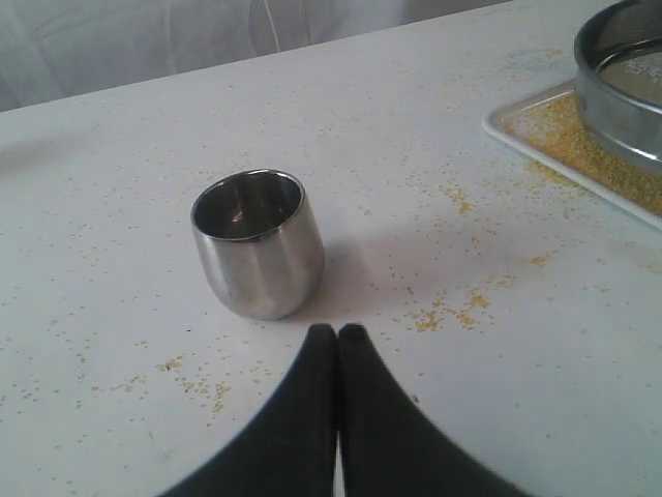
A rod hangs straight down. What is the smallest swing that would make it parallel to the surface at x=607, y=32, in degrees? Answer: about 1°
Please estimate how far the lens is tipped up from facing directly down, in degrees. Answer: about 49°
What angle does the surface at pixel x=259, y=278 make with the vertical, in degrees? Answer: about 1°
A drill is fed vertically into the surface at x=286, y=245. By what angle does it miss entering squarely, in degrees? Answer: about 86°
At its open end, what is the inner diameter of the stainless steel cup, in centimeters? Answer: about 6.1 centimetres
